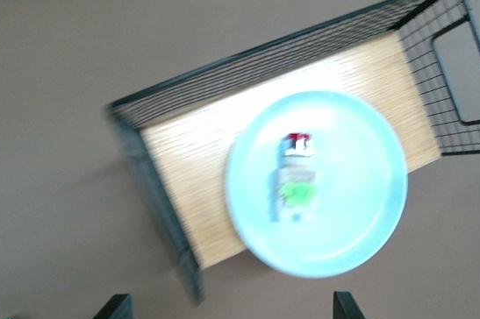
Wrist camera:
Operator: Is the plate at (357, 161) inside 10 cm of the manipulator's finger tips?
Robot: no
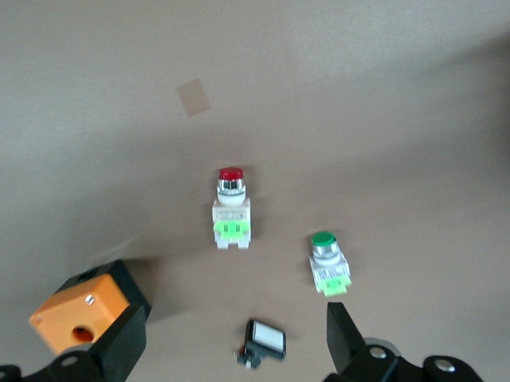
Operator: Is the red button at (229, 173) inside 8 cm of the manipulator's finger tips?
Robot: no
